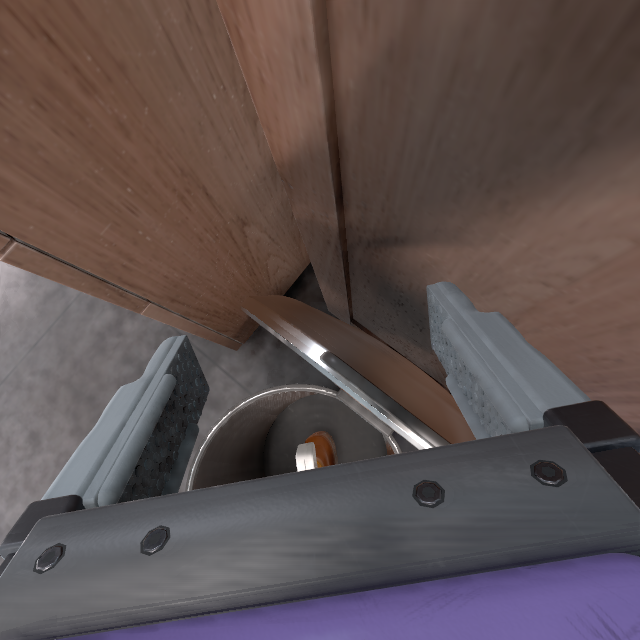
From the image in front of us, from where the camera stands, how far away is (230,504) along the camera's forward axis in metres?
0.063

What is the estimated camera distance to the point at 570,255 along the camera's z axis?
15.7 cm

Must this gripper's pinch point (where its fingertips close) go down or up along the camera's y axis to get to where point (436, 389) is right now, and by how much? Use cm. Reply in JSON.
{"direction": "down", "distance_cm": 2.8}

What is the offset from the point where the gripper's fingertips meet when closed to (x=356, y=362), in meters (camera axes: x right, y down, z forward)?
(0.020, 0.012, 0.023)

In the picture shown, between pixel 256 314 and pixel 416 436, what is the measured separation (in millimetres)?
109

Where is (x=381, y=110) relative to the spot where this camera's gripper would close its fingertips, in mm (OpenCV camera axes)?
(29, -96, 6)

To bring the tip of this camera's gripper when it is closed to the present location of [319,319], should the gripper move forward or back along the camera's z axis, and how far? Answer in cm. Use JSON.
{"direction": "forward", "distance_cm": 5.1}

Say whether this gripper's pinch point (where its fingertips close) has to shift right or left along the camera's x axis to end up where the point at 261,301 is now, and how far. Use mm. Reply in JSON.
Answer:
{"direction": "left", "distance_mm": 32}

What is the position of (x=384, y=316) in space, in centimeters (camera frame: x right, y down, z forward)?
(8.2, -0.4, 48.2)

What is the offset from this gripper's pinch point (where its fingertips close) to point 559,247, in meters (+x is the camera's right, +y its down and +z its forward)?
(0.103, -0.038, 0.004)

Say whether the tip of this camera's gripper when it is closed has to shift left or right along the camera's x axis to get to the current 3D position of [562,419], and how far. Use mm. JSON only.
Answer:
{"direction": "right", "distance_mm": 51}

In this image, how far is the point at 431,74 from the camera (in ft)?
0.420

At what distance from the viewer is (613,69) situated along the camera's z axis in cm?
9.2

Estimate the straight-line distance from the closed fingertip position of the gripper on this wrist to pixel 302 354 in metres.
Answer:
0.032

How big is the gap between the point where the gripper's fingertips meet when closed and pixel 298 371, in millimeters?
629

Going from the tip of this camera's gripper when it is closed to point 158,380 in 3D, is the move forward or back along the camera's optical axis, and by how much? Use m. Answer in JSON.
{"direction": "back", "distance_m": 0.031}

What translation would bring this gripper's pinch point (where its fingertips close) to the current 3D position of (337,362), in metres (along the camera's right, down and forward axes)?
(0.010, 0.009, -0.002)

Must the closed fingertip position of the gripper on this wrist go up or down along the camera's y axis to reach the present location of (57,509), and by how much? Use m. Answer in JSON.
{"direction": "down", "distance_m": 0.032}

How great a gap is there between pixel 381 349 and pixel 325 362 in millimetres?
57

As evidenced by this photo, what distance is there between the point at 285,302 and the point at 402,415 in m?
0.107
